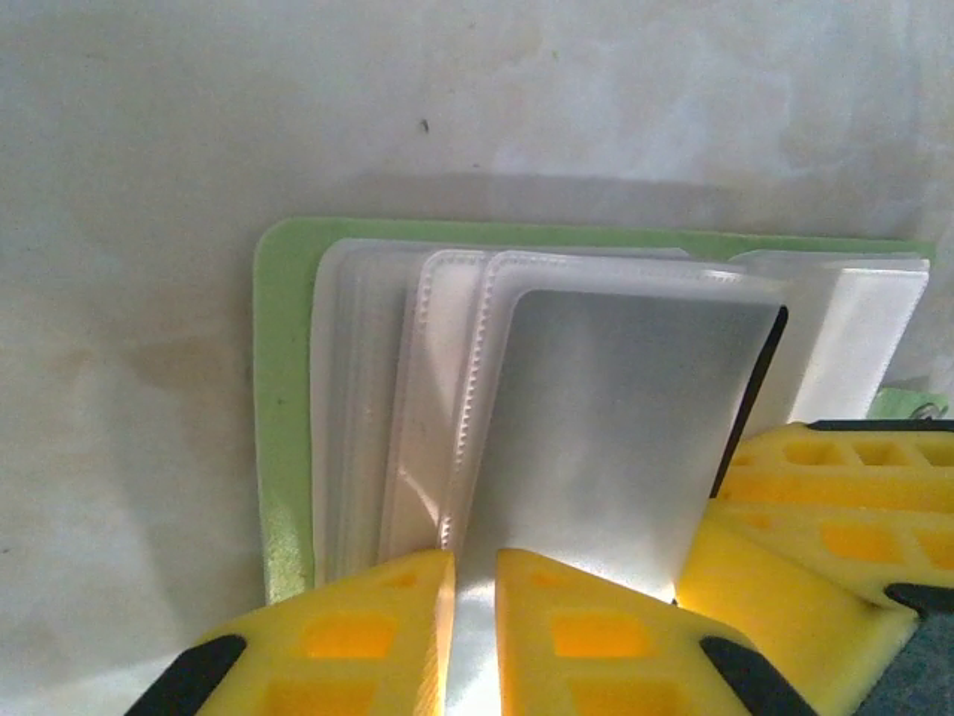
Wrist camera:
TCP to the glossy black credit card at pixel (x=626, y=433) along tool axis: 1.5 cm
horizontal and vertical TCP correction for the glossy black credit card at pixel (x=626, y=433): right: 2.6 cm / up: 1.7 cm
